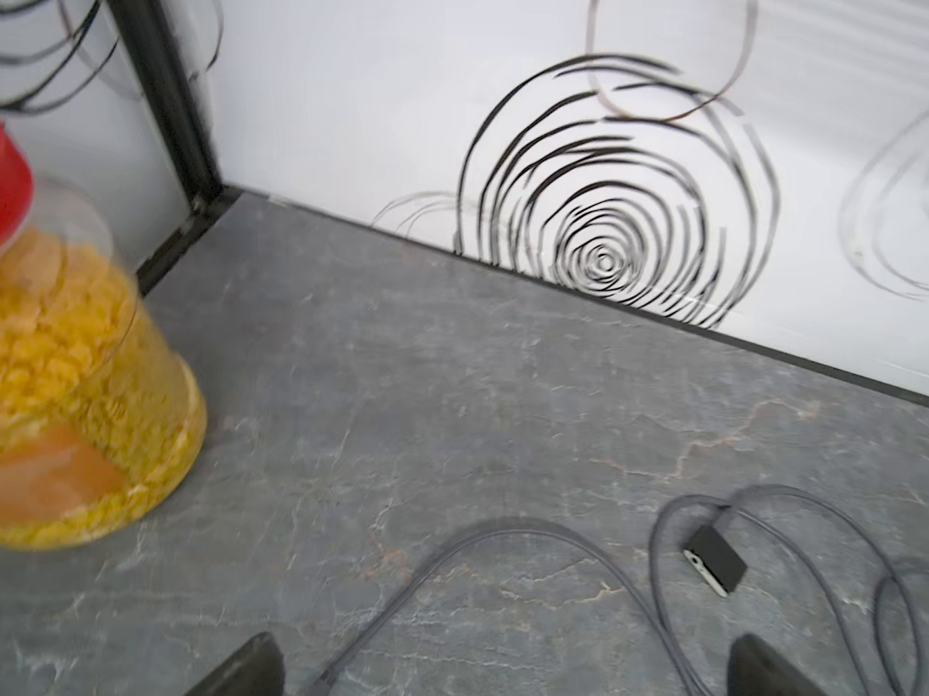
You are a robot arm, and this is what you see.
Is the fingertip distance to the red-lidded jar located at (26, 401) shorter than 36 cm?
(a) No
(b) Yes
b
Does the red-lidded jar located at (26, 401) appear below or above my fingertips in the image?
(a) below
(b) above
b
